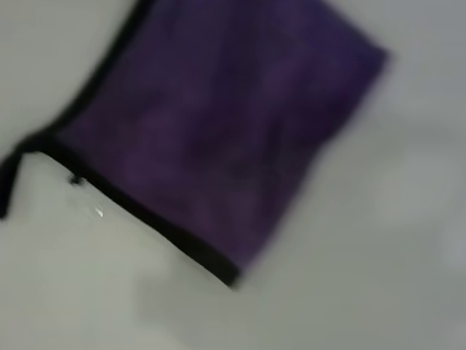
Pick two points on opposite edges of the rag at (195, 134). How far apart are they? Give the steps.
True span ≈ 10.7 cm
Edges: (101, 63), (289, 205)
Span in pixels = √((289 - 101)² + (205 - 63)²) = 236 px
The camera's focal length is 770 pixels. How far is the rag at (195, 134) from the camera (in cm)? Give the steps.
Distance from the camera = focal length × true span / span in pixels = 770 × 10.7 / 236 = 34.9 cm
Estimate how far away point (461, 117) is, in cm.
35.3
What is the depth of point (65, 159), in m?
0.349
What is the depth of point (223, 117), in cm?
34.7
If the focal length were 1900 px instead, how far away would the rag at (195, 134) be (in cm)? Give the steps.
Distance from the camera = focal length × true span / span in pixels = 1900 × 10.7 / 236 = 86.1 cm
